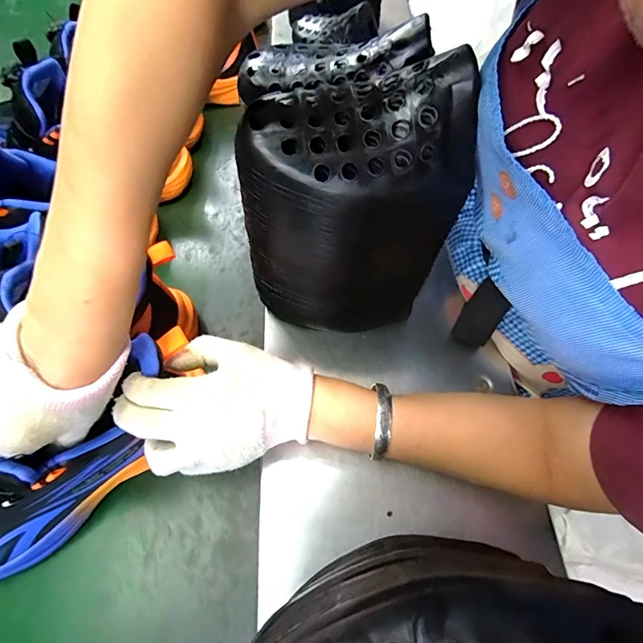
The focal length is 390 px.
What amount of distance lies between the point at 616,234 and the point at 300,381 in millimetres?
220

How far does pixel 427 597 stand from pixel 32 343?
0.764 feet

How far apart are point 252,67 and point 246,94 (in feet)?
0.07

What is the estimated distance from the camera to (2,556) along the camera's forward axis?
11.77 inches

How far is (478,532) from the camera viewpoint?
0.30m

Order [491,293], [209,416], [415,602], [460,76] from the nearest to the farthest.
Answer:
[415,602]
[460,76]
[209,416]
[491,293]

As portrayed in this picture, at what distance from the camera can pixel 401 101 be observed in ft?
0.75

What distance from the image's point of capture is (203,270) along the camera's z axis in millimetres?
467

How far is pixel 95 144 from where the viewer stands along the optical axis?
0.20 meters

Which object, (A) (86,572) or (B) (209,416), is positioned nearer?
(B) (209,416)

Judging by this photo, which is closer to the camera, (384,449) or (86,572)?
(384,449)

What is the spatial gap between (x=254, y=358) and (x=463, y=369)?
0.20 m

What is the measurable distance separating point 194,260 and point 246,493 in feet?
0.88

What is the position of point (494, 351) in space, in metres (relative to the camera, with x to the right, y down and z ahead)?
(0.174, 0.030, 0.382)

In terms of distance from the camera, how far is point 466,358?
15.05 inches

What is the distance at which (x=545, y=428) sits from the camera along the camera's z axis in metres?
0.27

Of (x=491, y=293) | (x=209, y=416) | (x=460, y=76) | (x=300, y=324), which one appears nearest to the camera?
(x=460, y=76)

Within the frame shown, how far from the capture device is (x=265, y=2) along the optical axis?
0.21 meters

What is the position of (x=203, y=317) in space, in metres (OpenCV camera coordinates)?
(-0.126, -0.004, 0.432)

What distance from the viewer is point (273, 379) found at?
30.3cm

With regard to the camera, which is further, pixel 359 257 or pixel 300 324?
pixel 300 324

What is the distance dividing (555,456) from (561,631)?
0.16 m

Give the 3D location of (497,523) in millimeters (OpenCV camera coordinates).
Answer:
(142, 163, 305)
